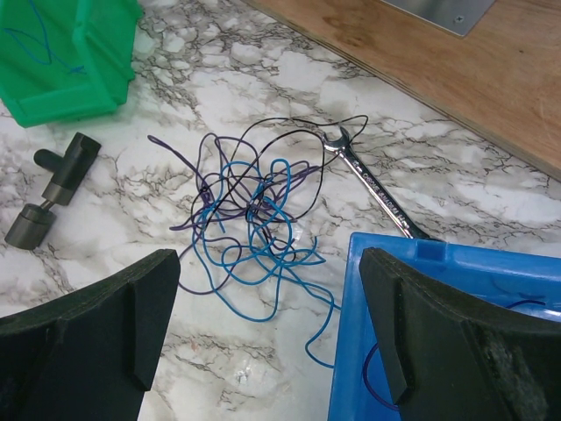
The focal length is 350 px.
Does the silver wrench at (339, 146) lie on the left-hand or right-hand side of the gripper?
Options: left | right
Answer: right
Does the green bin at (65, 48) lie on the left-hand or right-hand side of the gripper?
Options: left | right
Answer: left
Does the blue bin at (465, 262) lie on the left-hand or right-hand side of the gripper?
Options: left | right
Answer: right
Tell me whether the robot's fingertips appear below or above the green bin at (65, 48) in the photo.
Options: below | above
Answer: below
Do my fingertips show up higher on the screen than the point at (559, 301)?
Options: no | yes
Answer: yes
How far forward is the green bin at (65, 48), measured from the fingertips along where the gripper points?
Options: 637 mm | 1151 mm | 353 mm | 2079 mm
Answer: 353 mm
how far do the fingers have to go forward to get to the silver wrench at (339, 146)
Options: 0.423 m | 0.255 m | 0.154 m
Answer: 0.154 m
